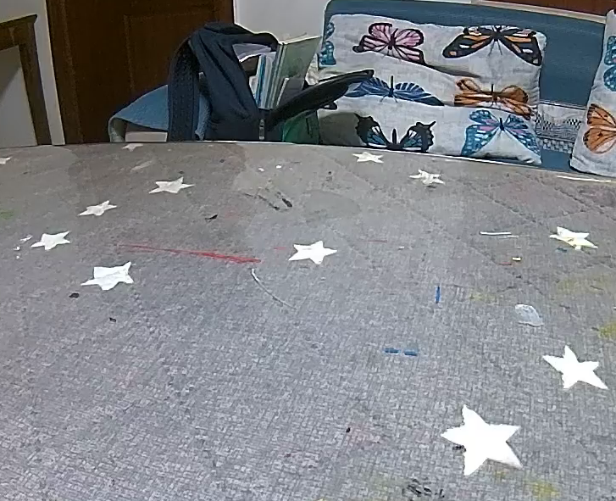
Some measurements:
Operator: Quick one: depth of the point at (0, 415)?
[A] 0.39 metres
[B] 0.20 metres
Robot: [B]
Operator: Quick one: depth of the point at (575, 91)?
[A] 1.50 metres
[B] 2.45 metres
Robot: [A]
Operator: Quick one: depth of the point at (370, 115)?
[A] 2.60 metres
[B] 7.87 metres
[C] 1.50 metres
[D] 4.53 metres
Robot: [C]
